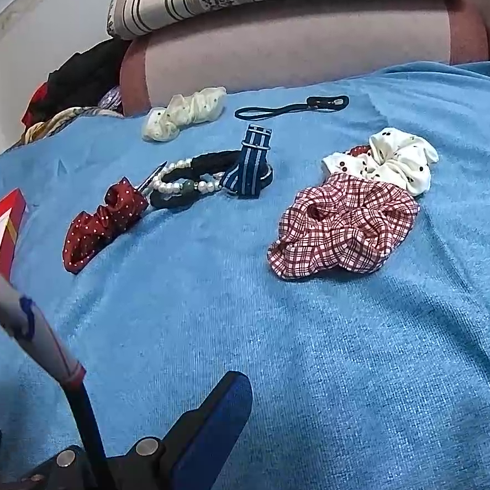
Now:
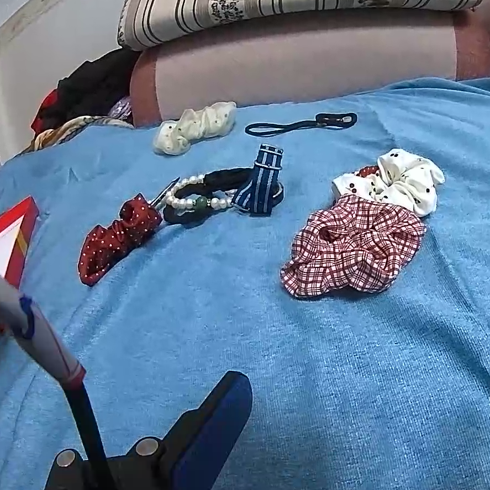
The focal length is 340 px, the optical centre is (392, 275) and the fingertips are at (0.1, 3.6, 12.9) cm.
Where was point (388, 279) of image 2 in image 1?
[380, 257]
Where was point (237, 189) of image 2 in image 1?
[224, 171]
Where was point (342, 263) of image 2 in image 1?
[331, 241]
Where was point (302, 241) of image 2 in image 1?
[289, 219]
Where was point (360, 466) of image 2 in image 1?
[351, 458]
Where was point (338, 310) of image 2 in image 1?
[328, 291]
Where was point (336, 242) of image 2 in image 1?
[325, 220]
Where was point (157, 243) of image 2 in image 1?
[142, 228]
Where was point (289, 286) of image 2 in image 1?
[276, 268]
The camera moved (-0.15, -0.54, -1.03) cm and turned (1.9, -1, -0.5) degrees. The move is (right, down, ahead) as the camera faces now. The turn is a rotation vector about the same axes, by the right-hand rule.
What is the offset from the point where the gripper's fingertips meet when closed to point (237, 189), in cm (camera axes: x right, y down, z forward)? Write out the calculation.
Match in image 1: (224, 171)
Lens distortion: too large to triangulate
Estimated depth ≈ 29.5 cm
Right of the camera ≈ -14.9 cm
Down from the camera ≈ -8.3 cm
From the fingertips = (right, down, depth) - fingertips = (-14.9, -8.3, 29.5) - (0.1, 3.6, 12.9) = (-15.0, -11.9, 16.6) cm
If I closed now, would that point be between the fingertips? no
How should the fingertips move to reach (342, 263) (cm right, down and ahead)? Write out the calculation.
Match in image 1: (331, 241)
Lens distortion: small
Without the rotation = (331, 241) rotated by (-1.9, 1, 0.5) degrees = (338, 252)
Disparity in y = 252 - 263 = -11 px
Pixels from centre = 252 - 275 = -23 px
Depth = (focal length × move down - pixels from centre × move ahead) / disparity = (340 × (-0.54) - (-23) × (-1.03)) / (-11) = (-183.6 - 23.69) / (-11) = -207.29 / (-11) = 18.8 cm
Right of the camera = (x - centre x) × depth / focal length = (342 - 392) × 18.8 / 340 = -2.8 cm
Down from the camera = (y - centre y) × depth / focal length = (263 - 275) × 18.8 / 340 = -0.7 cm
From the fingertips = (right, down, depth) - fingertips = (-2.8, -0.7, 18.8) - (0.1, 3.6, 12.9) = (-2.9, -4.3, 5.9) cm
If I closed now, would that point be between the fingertips? no
